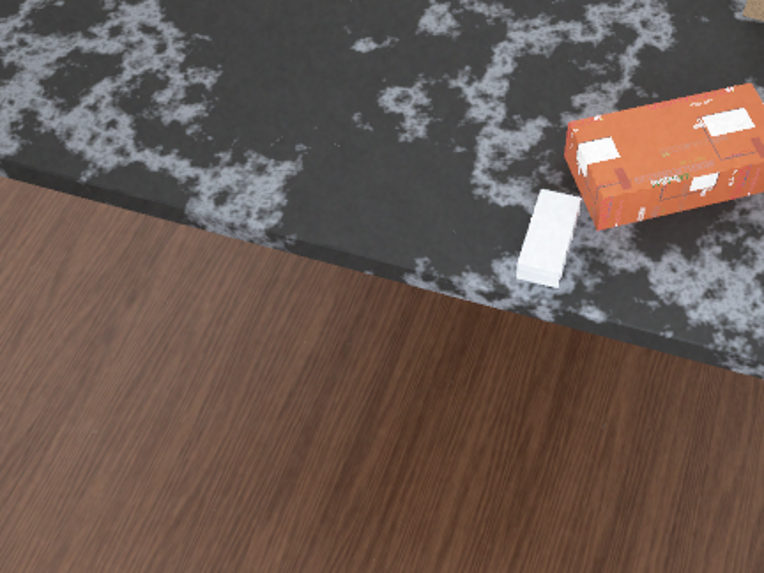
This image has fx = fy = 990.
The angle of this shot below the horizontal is 56 degrees.
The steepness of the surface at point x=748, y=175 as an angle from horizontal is 90 degrees.
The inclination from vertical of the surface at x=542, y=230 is 90 degrees.
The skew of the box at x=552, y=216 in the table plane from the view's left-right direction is 71 degrees.
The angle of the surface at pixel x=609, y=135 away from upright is 90 degrees.
